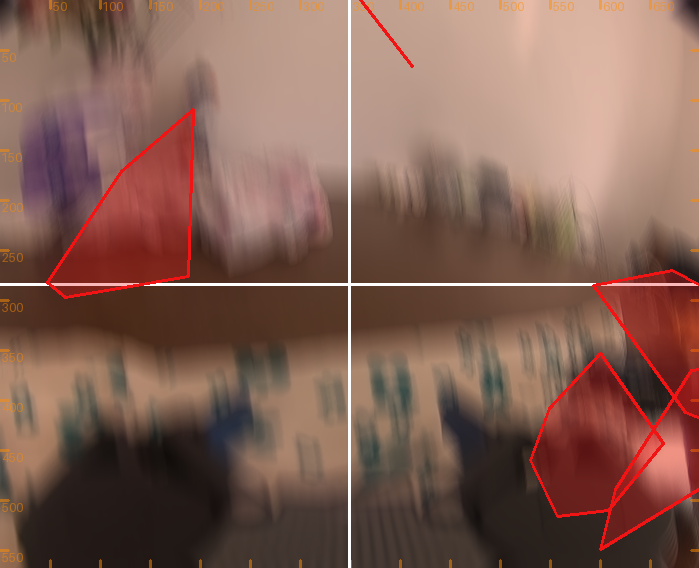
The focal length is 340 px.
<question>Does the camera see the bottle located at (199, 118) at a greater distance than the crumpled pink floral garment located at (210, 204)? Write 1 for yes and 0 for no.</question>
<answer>1</answer>
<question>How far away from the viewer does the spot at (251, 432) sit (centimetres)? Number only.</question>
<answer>13.0</answer>
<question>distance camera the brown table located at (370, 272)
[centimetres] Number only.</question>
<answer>32.9</answer>
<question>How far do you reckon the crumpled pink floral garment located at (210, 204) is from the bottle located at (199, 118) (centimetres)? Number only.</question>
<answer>29.2</answer>
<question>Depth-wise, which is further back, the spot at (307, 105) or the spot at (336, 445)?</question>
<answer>spot at (307, 105)</answer>
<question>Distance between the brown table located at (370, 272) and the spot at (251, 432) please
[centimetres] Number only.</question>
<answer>22.1</answer>
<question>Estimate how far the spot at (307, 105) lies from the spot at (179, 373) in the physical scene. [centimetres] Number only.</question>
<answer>60.2</answer>
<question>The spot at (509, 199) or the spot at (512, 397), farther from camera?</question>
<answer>spot at (509, 199)</answer>
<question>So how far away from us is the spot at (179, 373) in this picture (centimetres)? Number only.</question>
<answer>15.3</answer>
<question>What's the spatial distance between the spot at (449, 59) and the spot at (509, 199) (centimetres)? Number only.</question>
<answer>37.4</answer>
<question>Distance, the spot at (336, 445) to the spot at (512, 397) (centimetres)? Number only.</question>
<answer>13.0</answer>
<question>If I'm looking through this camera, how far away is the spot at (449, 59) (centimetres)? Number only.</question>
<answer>61.9</answer>
